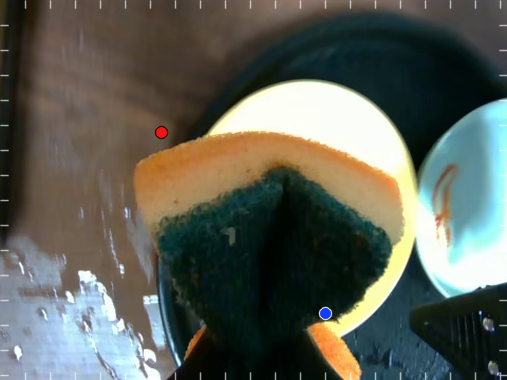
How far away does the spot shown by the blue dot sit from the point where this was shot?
6.6 centimetres
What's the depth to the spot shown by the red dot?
22.8 centimetres
